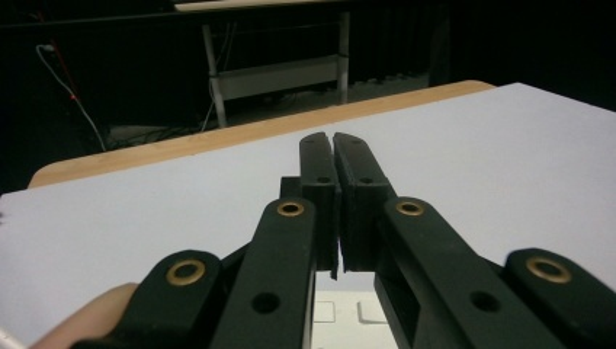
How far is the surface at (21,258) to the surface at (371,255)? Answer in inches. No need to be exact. Roughly 13in in a straight line.
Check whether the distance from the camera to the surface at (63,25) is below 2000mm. yes
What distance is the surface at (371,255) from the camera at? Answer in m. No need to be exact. About 0.09m from the camera.
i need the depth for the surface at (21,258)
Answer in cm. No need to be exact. Depth: 27cm.
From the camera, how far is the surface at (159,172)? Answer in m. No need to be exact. Depth: 0.38m.
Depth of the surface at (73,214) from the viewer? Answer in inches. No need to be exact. Somewhere near 12in.
